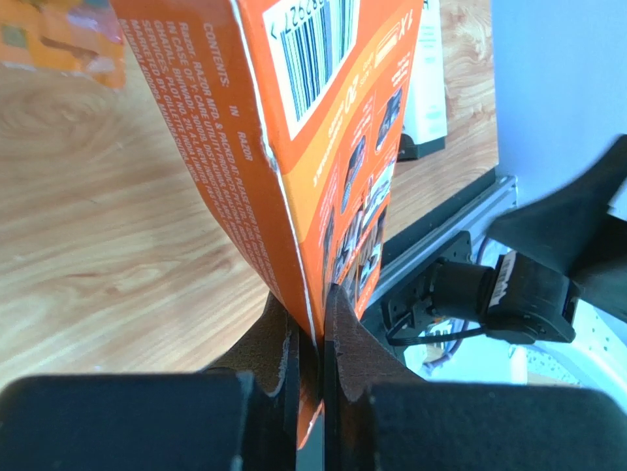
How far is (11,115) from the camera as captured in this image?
0.189m

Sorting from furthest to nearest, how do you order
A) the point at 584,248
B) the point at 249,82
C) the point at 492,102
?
1. the point at 492,102
2. the point at 584,248
3. the point at 249,82

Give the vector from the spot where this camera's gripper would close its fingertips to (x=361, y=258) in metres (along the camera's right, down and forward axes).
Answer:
(0.018, -0.012, 0.015)

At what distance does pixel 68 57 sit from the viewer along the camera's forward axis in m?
0.203

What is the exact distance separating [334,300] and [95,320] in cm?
16.1

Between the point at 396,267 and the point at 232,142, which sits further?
the point at 396,267

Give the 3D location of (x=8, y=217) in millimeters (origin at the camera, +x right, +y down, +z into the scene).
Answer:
(-138, -8, 191)

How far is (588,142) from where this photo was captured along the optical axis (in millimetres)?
599

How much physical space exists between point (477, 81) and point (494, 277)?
28.1 centimetres

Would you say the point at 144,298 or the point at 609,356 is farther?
the point at 609,356

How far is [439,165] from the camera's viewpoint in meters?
0.493

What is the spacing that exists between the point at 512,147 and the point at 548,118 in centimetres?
6.8

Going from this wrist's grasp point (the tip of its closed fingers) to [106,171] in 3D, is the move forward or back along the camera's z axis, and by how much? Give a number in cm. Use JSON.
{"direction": "forward", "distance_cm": 7.2}

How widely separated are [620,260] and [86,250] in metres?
0.264

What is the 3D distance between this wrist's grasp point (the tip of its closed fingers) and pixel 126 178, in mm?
139

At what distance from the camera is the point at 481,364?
630mm

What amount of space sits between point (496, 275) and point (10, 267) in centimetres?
39.2

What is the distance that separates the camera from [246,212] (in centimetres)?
7.2

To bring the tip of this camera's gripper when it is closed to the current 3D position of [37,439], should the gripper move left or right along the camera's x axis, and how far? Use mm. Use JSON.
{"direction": "left", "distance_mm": 20}

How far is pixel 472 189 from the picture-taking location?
575 millimetres

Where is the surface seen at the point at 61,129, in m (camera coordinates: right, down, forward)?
(-0.121, -0.051, 0.204)

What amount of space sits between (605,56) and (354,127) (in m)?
0.614

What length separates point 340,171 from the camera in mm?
96

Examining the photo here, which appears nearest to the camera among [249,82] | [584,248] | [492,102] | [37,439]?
[37,439]

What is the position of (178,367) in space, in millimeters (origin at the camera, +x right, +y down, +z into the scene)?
(-83, 81, 262)

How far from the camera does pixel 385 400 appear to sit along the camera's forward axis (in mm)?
32

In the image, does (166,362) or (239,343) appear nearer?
(239,343)
